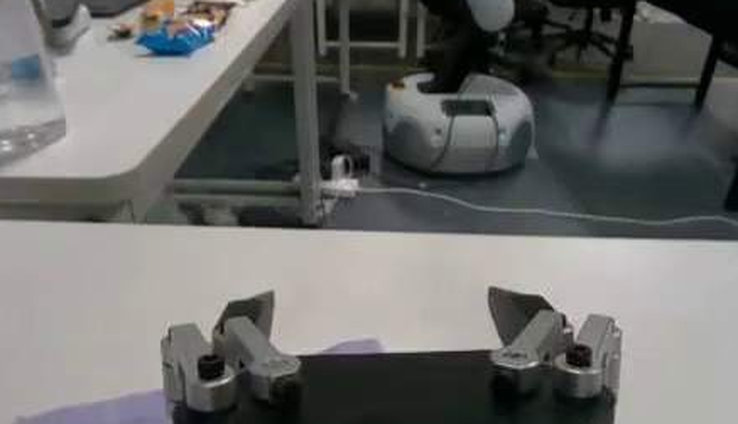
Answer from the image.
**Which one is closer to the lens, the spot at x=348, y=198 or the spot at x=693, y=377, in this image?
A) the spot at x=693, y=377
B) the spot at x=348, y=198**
A

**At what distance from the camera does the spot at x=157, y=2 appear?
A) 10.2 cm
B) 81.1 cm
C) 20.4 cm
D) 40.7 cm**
B

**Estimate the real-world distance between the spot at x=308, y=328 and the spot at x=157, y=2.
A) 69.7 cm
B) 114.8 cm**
A

